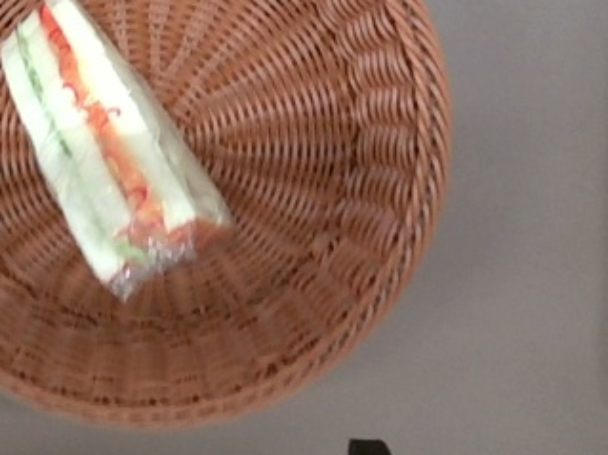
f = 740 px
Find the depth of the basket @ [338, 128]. ~397 millimeters
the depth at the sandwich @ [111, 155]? ~293 millimeters
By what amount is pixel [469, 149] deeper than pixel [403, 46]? ~75 millimeters
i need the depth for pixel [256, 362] ~396 millimeters
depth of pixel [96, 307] ~405 millimeters
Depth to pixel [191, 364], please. ~402 millimeters
